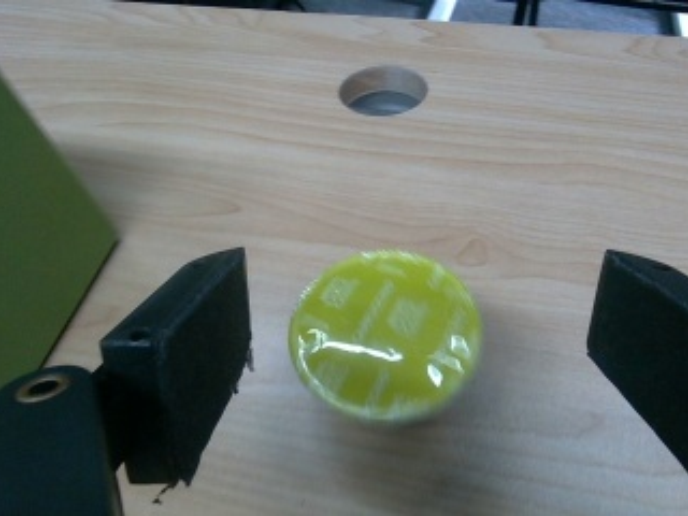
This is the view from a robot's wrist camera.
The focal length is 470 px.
**farther from camera: the yellow-lidded capsule or the wooden bench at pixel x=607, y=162?**
The wooden bench.

**Is the breadth of the yellow-lidded capsule smaller than 4.8 in? (Y/N)**
Y.

